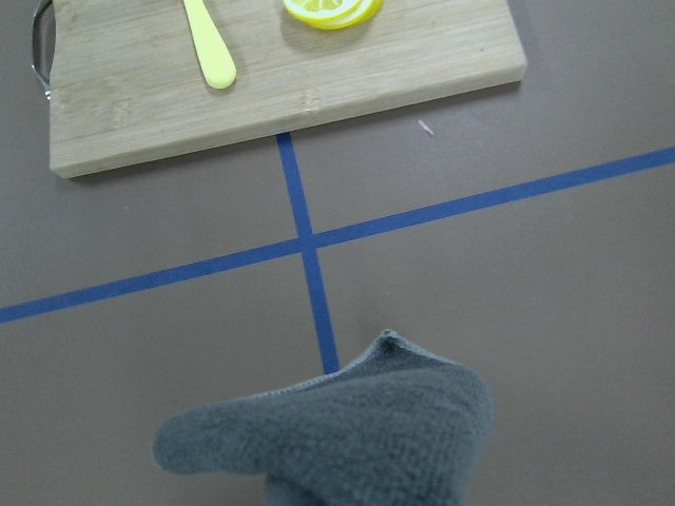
**Question:** What's the spatial distance between point (x=284, y=213) and point (x=634, y=316)?
A: 17.4 in
B: 8.7 in
**Answer:** B

**Question:** Tell me how far into the scene point (x=467, y=274) sits, measured from the camera.
A: 11.8 in
B: 5.8 in
**Answer:** A

**Question:** Looking at this photo, what's the depth of point (x=634, y=316)?
A: 7.0 in
B: 11.2 in
C: 17.9 in
D: 28.8 in
**Answer:** B

**Question:** What depth does the camera see point (x=138, y=446) at?
A: 11.6 in
B: 19.0 in
C: 31.1 in
**Answer:** A

**Question:** please estimate depth for point (x=21, y=124)
A: 14.4 in
B: 22.5 in
**Answer:** A

**Question:** Estimate the camera's range to point (x=420, y=207).
A: 5.8 in
B: 26.4 in
C: 2.7 in
D: 12.4 in
**Answer:** D

